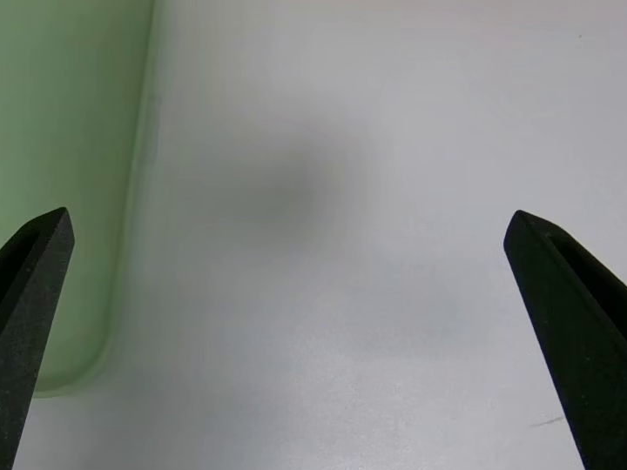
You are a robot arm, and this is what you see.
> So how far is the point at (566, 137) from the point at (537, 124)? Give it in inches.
0.6 inches
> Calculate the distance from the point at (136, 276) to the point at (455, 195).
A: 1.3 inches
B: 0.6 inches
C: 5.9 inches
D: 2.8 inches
C: 5.9 inches
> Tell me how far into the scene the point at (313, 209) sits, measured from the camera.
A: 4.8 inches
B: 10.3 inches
B: 10.3 inches
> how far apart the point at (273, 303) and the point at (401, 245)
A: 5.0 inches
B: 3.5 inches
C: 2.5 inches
C: 2.5 inches
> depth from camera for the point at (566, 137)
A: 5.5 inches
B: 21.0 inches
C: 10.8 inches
C: 10.8 inches
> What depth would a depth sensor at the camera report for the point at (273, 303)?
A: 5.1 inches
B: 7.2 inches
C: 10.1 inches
C: 10.1 inches
